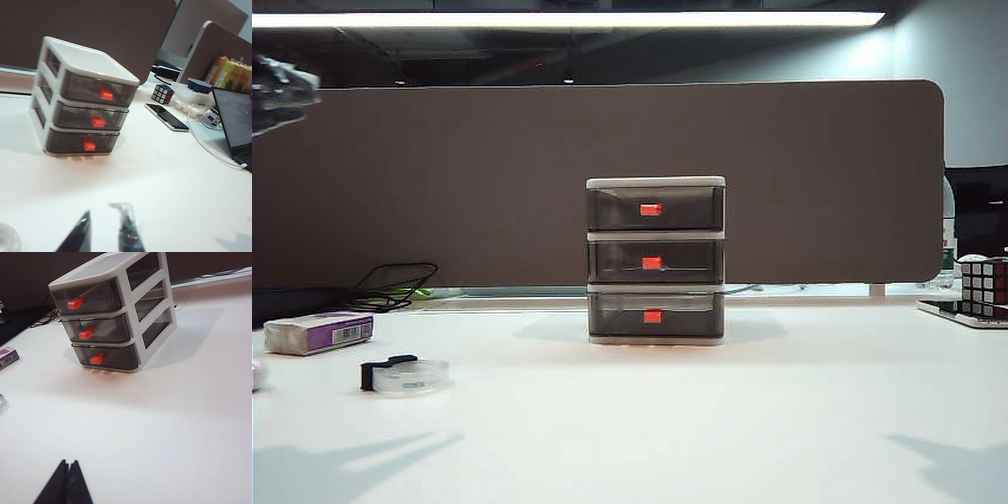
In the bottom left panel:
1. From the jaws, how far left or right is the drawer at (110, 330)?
It comes to 2.9 centimetres right.
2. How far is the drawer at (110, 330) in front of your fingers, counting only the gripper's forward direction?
28.1 centimetres more.
